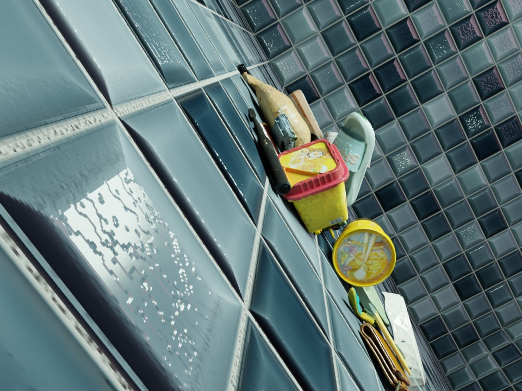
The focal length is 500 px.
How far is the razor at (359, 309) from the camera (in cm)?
88.6
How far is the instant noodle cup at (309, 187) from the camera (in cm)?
85.1
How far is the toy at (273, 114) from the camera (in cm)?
112.1
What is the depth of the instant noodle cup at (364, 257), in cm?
98.0
